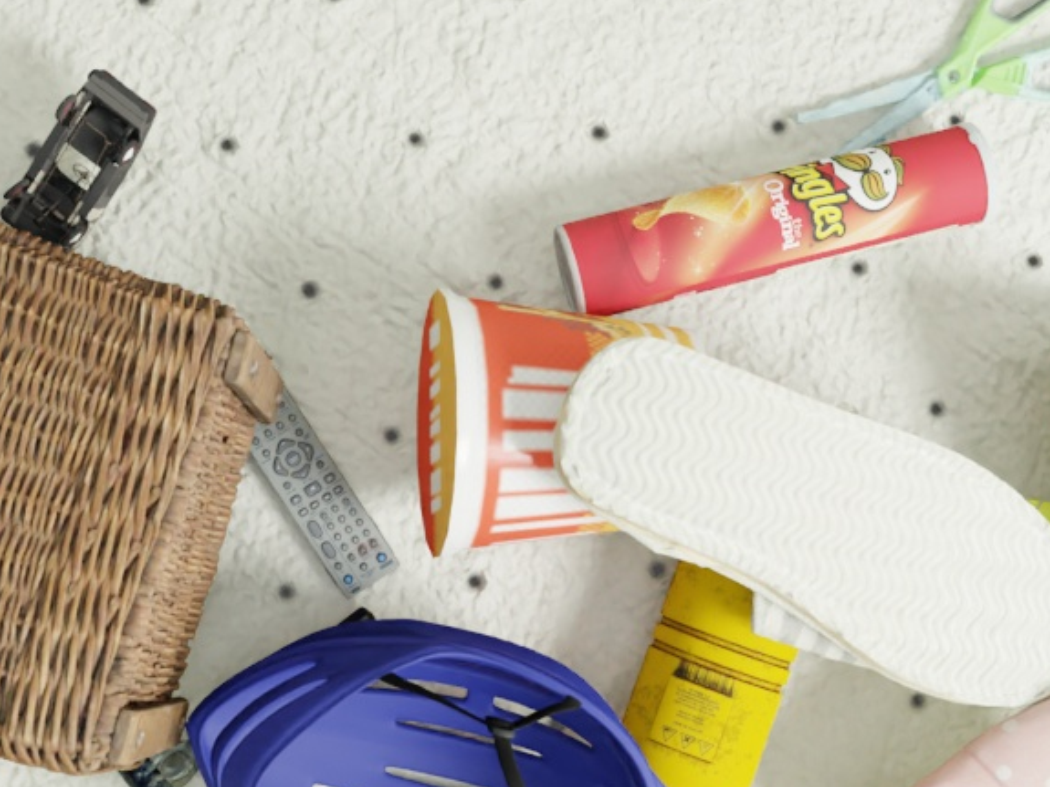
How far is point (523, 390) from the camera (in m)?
0.730
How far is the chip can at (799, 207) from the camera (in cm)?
83.2
